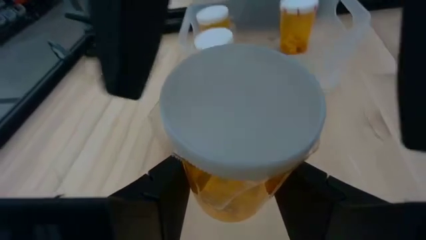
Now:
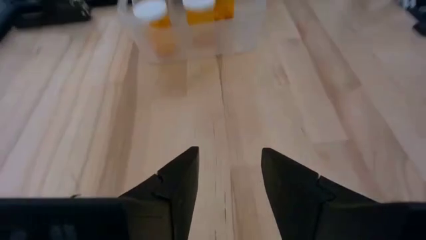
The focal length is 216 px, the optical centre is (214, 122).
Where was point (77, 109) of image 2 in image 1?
[124, 145]
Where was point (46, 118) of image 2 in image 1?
[93, 152]
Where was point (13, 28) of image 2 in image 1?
[83, 55]
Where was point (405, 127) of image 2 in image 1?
out of view
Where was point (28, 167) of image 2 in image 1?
hidden
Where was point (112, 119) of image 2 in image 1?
hidden
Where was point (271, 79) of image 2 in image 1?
[362, 128]
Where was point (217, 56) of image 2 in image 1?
hidden
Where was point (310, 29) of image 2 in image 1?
hidden
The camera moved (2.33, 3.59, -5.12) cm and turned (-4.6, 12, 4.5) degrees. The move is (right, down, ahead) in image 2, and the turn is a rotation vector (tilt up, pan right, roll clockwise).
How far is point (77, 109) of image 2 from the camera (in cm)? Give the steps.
In image 1: (124, 145)
Lens distortion: small
Corrected for the turn = (124, 145) rotated by (4.6, -12, -4.5) degrees = (68, 139)
Shift in y = 139 - 109 = 30 px
Pixels from centre = 139 - 122 = 17 px
Depth = (focal length * move down - pixels from centre * move ahead) / shift = (216 * 3.59 - 17 * (-5.12)) / 30 = (775.44 - (-87.04)) / 30 = 862.48 / 30 = 28.7 cm
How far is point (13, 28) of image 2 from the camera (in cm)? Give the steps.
In image 1: (83, 55)
Lens distortion: small
Corrected for the turn = (83, 55) rotated by (4.6, -12, -4.5) degrees = (-2, 36)
Shift in x = -2 - 13 = -15 px
Pixels from centre = -2 - 214 = -216 px
Depth = (focal length * move right - pixels from centre * move ahead) / shift = (216 * 2.33 - (-216) * (-5.12)) / (-15) = (503.28 - 1105.92) / (-15) = -602.64 / (-15) = 40.2 cm
